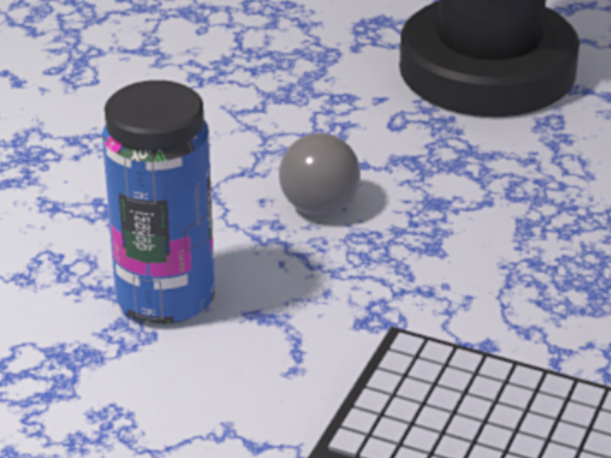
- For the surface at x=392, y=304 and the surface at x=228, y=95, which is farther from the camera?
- the surface at x=228, y=95
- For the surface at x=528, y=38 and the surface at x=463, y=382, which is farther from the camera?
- the surface at x=528, y=38
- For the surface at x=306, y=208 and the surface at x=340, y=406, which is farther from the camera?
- the surface at x=306, y=208
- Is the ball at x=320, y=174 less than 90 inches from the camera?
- yep
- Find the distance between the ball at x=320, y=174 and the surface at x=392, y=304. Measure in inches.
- about 4.2 inches
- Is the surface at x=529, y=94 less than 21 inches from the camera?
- nope
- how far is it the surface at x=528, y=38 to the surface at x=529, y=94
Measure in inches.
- about 1.7 inches
